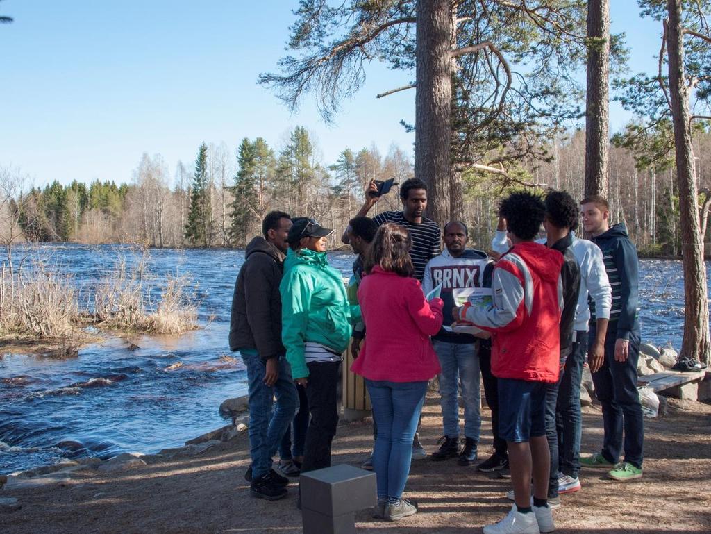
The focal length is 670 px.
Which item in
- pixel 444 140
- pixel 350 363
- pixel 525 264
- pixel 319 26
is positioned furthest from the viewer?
pixel 319 26

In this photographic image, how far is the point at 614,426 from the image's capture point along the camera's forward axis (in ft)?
16.3

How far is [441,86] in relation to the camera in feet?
26.9

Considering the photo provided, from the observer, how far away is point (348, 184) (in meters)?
58.7

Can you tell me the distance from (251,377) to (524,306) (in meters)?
1.98

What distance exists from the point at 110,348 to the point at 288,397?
11.8 m

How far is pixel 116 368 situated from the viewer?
13.3m

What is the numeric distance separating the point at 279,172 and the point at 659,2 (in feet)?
145

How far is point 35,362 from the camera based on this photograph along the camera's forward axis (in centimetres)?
1371

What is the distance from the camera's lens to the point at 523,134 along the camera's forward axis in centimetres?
1198

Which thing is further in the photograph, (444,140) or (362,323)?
(444,140)

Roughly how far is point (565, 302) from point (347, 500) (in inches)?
75.2

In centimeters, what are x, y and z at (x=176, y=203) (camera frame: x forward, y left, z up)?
(7888, 2096, 741)

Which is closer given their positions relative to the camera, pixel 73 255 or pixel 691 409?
pixel 691 409

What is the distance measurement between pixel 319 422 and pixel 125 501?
1994 millimetres

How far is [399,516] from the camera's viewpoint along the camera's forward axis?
407cm

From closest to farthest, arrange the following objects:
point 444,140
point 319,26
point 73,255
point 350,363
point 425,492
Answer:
point 425,492 → point 350,363 → point 444,140 → point 319,26 → point 73,255

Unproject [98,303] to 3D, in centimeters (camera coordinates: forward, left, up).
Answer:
(1789, 684, -96)

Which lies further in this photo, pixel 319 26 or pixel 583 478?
pixel 319 26

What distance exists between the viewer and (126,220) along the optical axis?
77062 mm

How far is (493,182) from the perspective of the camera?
1383 cm

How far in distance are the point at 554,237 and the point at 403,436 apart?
5.09 feet

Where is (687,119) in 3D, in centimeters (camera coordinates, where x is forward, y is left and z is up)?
(1109, -547, 244)
